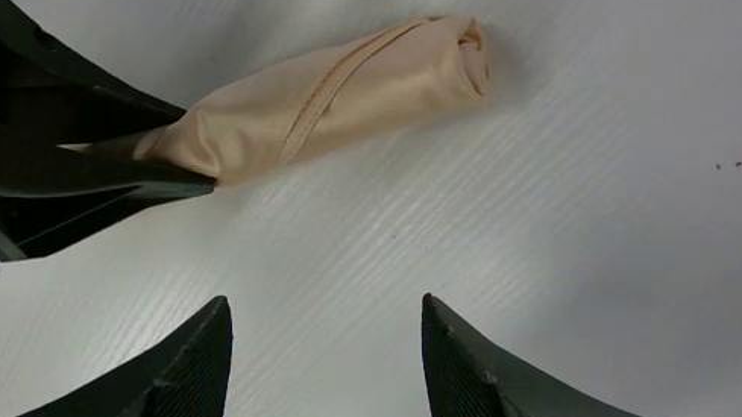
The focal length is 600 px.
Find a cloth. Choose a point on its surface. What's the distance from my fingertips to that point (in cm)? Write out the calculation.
Where the fingertips would meet: at (324, 305), depth ≈ 14.9 cm
Cloth: at (411, 73), depth ≈ 19.4 cm
Ahead = object depth - fingertip depth = 19.4 - 14.9 = 4.5 cm
Right of the fingertips ≈ 2.8 cm
Down from the fingertips ≈ -7.0 cm
Distance = √(ahead² + right² + down²) = √(4.5² + 2.8² + (-7.0)²) = 8.8 cm
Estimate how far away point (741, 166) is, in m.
0.18
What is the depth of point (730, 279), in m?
0.19
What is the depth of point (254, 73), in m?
0.23
